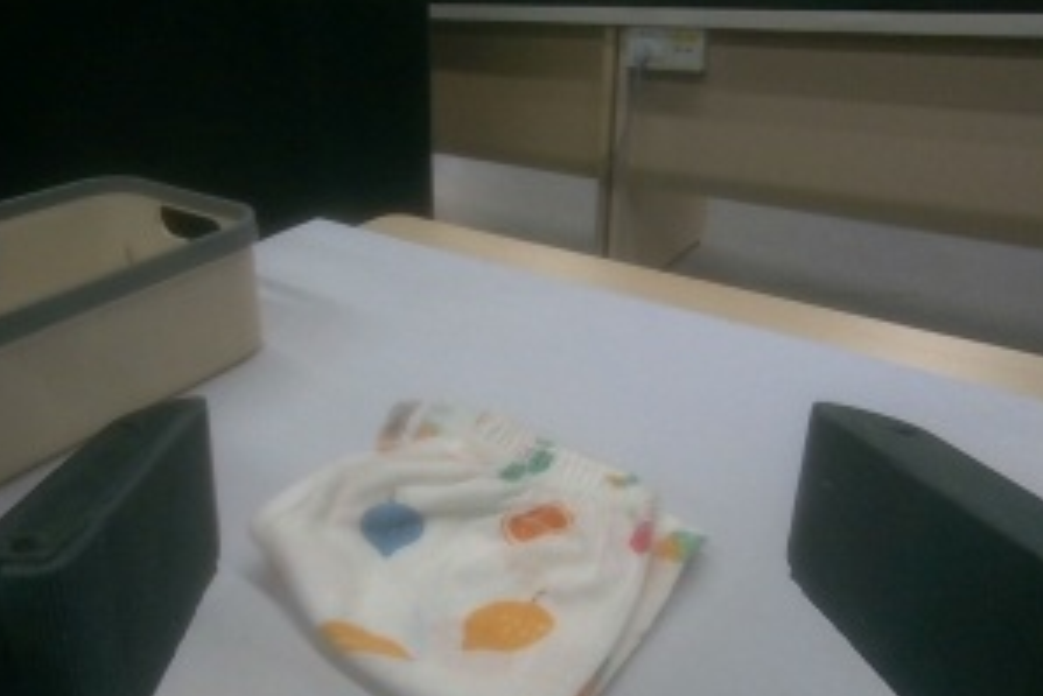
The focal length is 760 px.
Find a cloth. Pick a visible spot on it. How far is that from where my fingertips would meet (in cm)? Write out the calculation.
Where the fingertips would meet: pixel (493, 432), depth ≈ 11.2 cm
Cloth: pixel (477, 554), depth ≈ 31.6 cm
Forward = object depth - fingertip depth = 31.6 - 11.2 = 20.4 cm
Right of the fingertips ≈ 1.0 cm
Down from the fingertips ≈ 6.2 cm
Distance = √(forward² + right² + down²) = √(20.4² + 1.0² + 6.2²) = 21.3 cm
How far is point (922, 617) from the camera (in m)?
0.077
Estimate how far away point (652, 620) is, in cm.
28.5
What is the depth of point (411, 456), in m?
0.350
